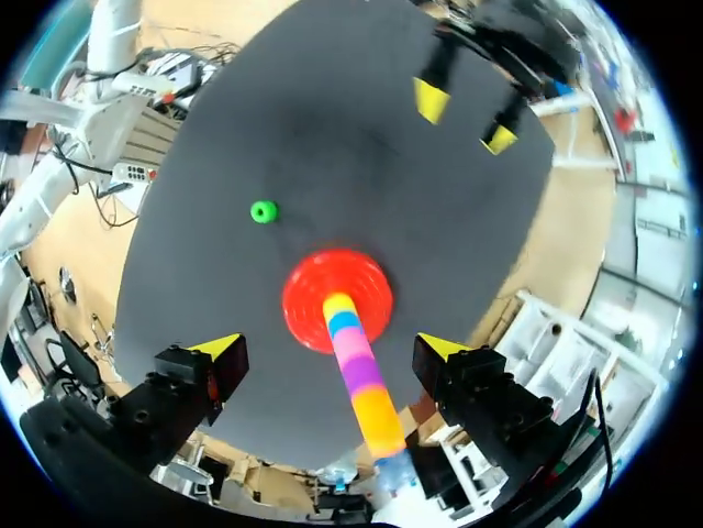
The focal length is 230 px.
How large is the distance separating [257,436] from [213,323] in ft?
1.149

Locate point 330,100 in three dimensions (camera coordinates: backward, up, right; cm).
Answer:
(-29.8, 23.9, -1.3)

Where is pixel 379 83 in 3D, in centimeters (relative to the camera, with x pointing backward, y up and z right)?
(-29.4, 28.0, 6.6)

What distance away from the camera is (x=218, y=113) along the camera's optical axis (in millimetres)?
286

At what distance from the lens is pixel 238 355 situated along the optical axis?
9.2 cm

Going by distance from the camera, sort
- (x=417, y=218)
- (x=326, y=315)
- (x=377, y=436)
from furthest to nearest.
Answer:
(x=417, y=218), (x=326, y=315), (x=377, y=436)

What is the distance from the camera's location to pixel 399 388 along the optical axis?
0.422m

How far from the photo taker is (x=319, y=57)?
0.276m

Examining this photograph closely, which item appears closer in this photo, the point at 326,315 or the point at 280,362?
the point at 326,315

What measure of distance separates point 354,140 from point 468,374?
33.2 cm

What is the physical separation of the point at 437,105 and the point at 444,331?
383 mm

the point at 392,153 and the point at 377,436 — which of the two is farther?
the point at 392,153

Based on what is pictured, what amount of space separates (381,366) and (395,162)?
1.189 feet

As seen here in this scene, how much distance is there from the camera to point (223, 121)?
0.291 meters

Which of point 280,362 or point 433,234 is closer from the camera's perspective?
point 433,234

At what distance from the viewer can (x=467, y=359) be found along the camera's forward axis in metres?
0.069

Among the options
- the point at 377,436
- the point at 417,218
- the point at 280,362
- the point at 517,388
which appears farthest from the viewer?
the point at 280,362

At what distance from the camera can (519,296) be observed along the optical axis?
127.4cm

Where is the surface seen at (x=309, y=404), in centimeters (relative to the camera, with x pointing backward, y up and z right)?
(-41.6, -30.9, -6.1)

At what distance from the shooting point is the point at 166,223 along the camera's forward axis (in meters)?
0.320

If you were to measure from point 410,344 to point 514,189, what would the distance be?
14.45 inches

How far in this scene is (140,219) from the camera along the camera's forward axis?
12.28 inches

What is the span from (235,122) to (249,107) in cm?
3.3
